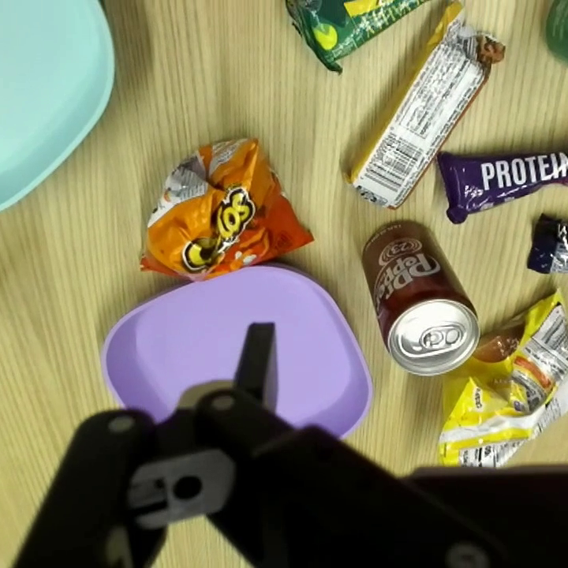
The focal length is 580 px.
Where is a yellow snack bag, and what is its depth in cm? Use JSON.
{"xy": [516, 386], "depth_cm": 43.6}
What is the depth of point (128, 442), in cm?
10.3
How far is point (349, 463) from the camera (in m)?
0.090
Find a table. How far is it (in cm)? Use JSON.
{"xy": [50, 260], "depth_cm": 41.2}
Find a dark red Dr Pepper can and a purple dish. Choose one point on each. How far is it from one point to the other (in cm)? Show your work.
Dark red Dr Pepper can: at (416, 289), depth ≈ 33.3 cm
Purple dish: at (201, 327), depth ≈ 44.5 cm
Gap in the image plane ≈ 15.0 cm
Depth gap = 44.5 − 33.3 = 11.2 cm
Total distance = √(gap in the image plane² + depth gap²) = √(15.0² + 11.2²) = 18.7 cm
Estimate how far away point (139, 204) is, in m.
0.394
